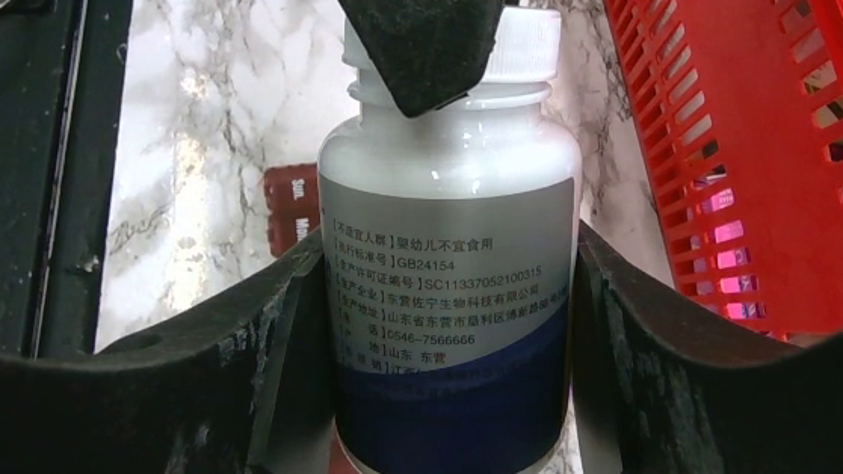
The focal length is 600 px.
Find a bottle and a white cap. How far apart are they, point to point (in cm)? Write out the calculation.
Bottle: at (450, 207), depth ≈ 9.2 cm
White cap: at (524, 56), depth ≈ 9.6 cm
Gap across the image ≈ 2.7 cm
Depth gap = 9.6 - 9.2 = 0.4 cm
Straight-line distance = √(gap across the image² + depth gap²) = √(2.7² + 0.4²) = 2.7 cm
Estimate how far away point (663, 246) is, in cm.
42.6
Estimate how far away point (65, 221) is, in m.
0.36
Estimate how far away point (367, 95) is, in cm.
9.7
